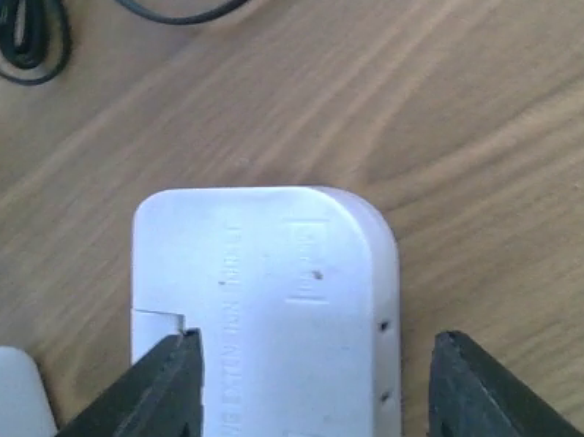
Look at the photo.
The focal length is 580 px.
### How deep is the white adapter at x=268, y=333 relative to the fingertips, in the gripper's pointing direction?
around 10 mm

